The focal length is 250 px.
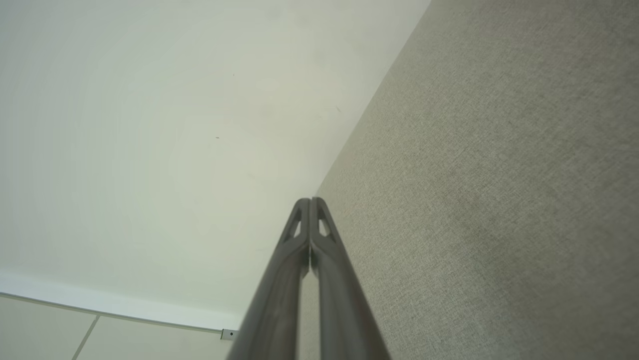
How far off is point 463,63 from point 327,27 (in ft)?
1.130

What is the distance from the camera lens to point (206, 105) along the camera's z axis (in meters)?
0.550

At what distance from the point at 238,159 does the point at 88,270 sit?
0.738 metres

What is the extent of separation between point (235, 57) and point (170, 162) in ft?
1.060

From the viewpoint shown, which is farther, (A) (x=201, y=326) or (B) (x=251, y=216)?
(A) (x=201, y=326)

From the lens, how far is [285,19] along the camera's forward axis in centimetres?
45.6

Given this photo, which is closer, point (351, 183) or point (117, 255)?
point (351, 183)

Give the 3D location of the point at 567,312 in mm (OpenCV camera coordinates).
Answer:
(114, 52, 106)

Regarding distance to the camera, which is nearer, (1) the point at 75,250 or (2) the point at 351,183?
(2) the point at 351,183

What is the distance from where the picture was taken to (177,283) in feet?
3.117

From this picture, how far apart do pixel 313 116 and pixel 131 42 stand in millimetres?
391

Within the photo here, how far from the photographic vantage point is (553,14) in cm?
14.7

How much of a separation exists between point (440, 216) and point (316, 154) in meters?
0.472

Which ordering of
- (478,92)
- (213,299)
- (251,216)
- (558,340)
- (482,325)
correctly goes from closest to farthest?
(558,340), (482,325), (478,92), (251,216), (213,299)

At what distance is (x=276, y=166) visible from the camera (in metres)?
0.646

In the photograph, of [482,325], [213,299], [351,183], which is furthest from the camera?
[213,299]

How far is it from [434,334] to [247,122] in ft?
1.813

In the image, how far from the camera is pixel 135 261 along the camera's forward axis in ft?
2.730

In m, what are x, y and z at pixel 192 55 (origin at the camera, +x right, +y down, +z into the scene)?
(-0.258, -0.293, 0.490)

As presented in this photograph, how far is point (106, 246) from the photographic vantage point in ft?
2.579

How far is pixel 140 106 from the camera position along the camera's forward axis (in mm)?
547

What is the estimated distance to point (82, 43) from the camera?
1.516ft

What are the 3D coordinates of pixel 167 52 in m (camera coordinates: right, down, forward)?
(-0.307, -0.298, 0.486)
